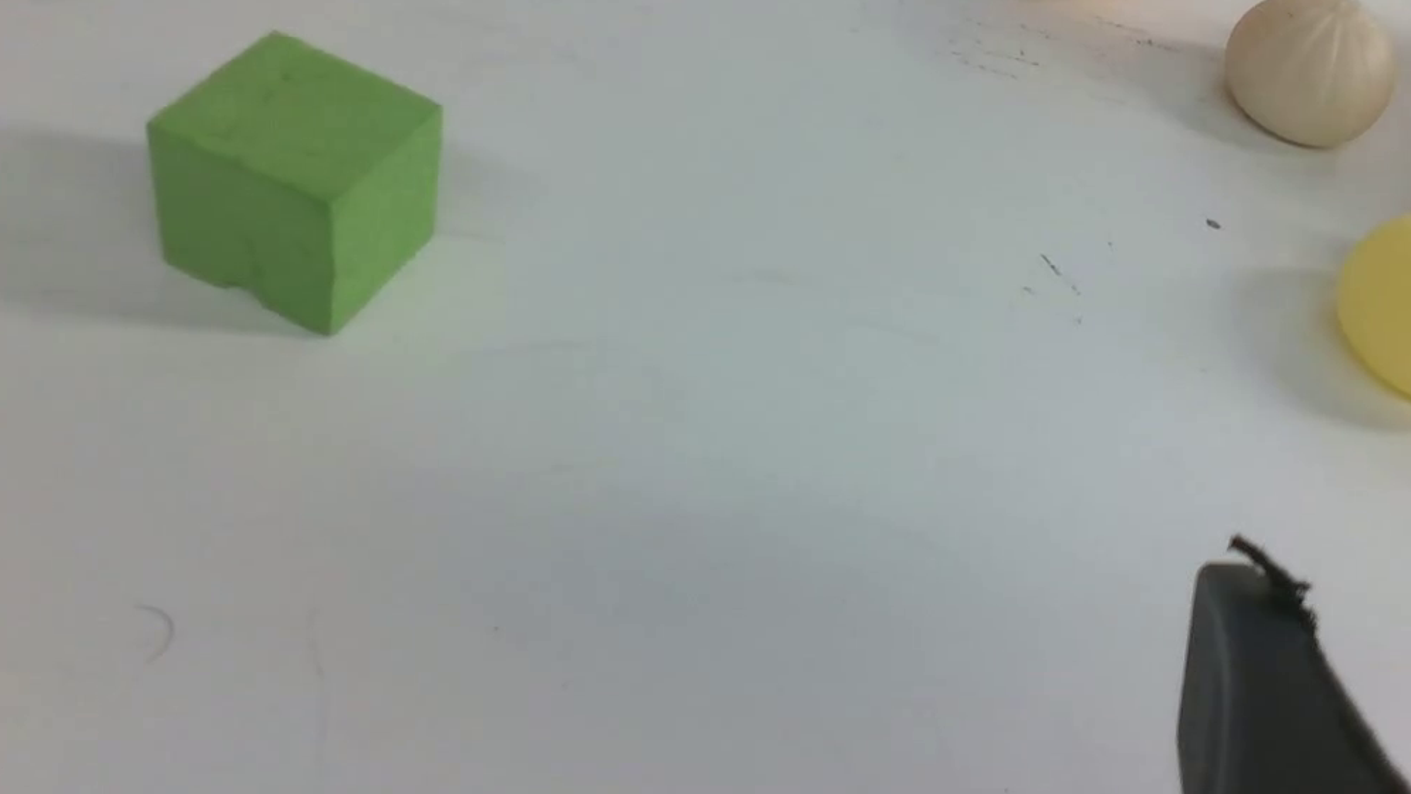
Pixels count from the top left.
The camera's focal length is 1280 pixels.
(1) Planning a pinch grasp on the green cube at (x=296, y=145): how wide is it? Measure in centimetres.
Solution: 5.4 cm.
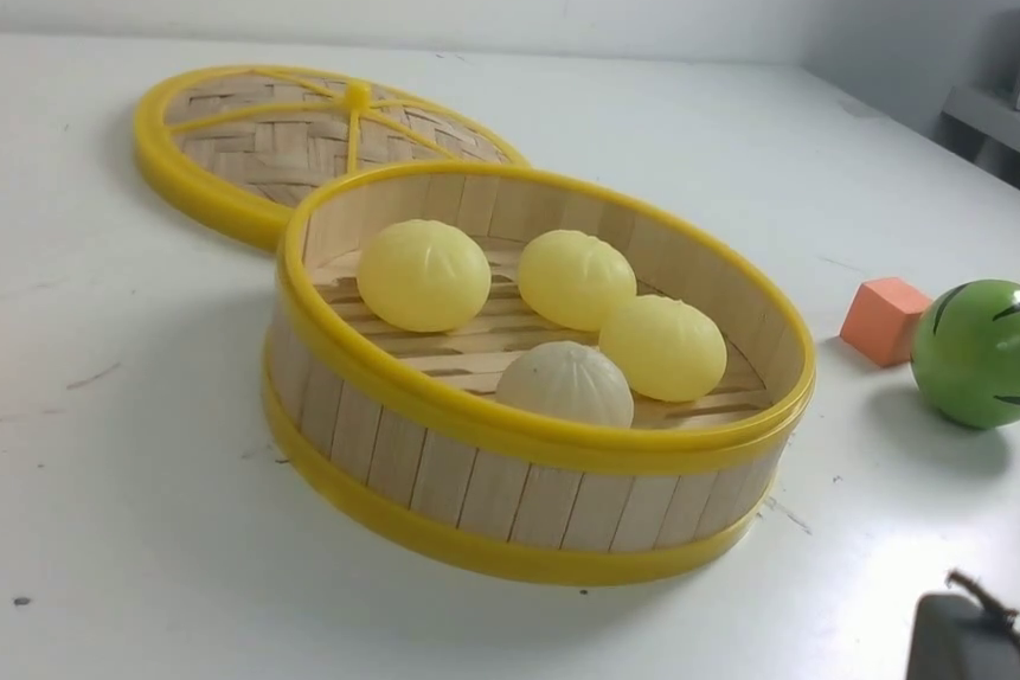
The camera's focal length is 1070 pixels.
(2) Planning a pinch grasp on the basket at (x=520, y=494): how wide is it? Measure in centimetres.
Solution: 19.5 cm.
